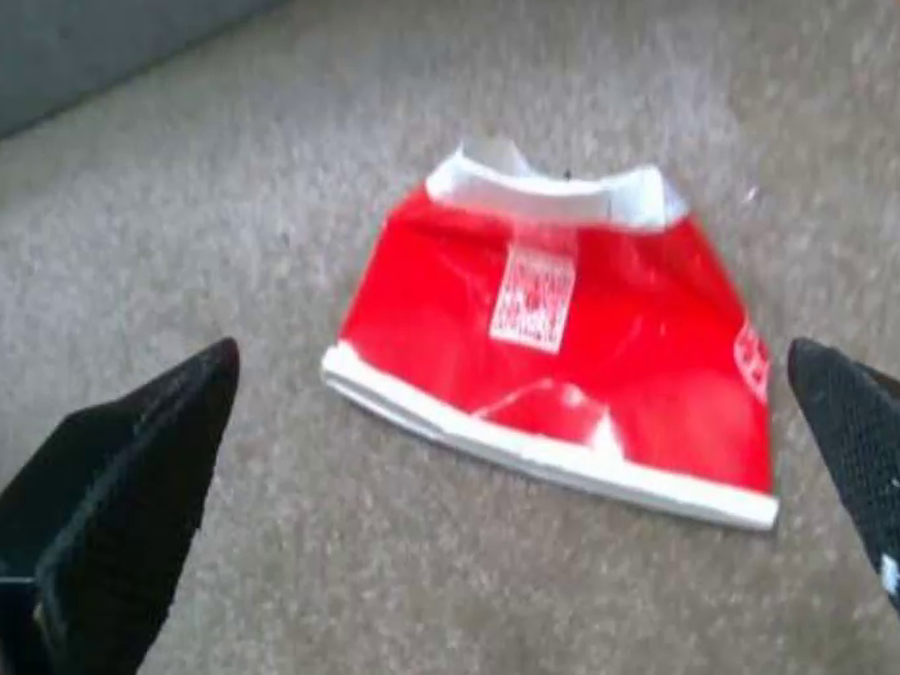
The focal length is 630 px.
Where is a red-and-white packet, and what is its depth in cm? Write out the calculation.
Position in the image: (543, 325)
Endpoints: (370, 259), (767, 369)
Span in the image = √((767 - 370)² + (369 - 259)²) = 412 px
Actual span ≈ 15.1 cm
Distance from the camera = focal length × actual span / span in the image = 630 × 15.1 / 412 = 23.1 cm
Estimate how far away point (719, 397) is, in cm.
21.7
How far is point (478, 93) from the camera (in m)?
0.316
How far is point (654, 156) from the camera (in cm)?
28.2
